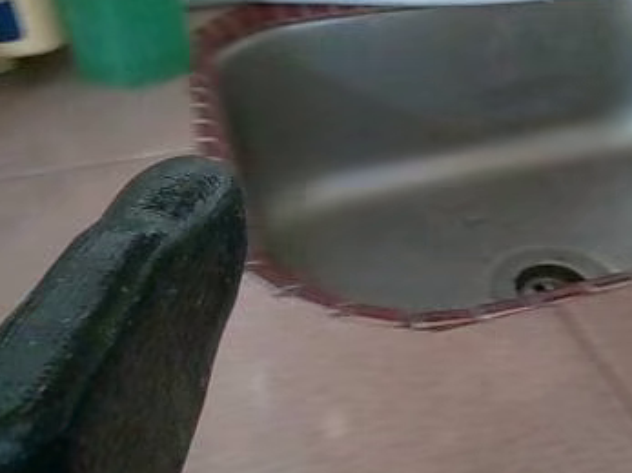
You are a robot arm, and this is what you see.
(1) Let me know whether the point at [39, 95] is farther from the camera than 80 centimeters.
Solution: no
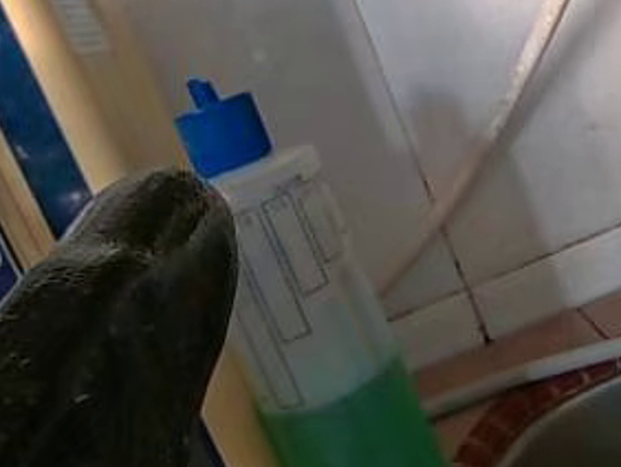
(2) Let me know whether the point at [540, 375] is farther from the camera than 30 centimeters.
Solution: yes
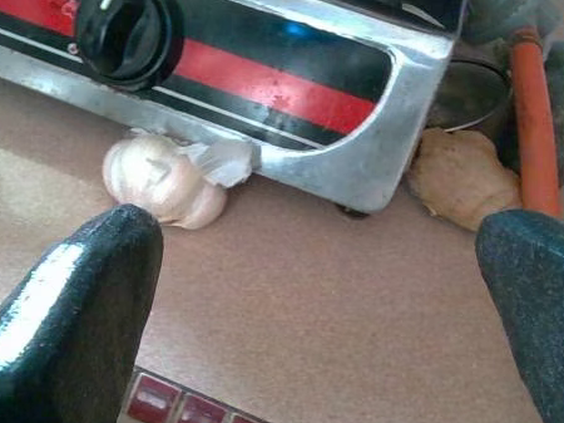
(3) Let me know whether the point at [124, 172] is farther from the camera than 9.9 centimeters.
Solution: yes
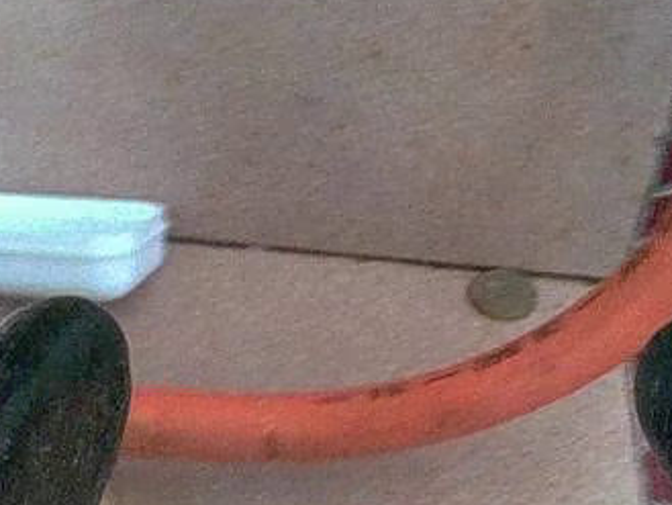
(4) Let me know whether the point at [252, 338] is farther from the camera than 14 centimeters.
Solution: yes
